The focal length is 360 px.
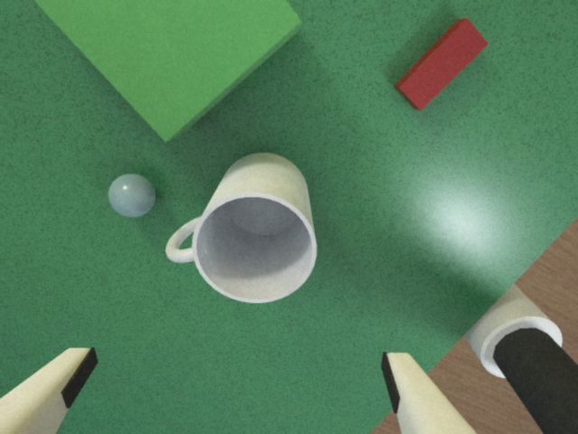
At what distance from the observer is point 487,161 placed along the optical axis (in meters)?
0.35

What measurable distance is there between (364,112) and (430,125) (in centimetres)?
6.2

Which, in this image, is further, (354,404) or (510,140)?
(354,404)

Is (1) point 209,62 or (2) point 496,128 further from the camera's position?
(2) point 496,128

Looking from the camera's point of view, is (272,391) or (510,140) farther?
(272,391)

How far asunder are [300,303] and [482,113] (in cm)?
26.2

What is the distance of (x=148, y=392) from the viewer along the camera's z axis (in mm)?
461

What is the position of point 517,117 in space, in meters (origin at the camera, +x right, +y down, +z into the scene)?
(0.207, -0.090, 0.330)

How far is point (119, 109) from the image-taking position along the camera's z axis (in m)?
0.33

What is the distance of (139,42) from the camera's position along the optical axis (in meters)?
0.24

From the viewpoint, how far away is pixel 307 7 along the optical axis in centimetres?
29.6

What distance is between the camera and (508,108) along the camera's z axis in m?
0.33

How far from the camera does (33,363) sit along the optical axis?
0.44 m

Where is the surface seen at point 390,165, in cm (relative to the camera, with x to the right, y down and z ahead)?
(9.7, -4.9, 34.7)

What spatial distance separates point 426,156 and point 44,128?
1.161 feet

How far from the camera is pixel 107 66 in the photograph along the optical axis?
245mm

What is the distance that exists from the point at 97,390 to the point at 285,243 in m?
0.33
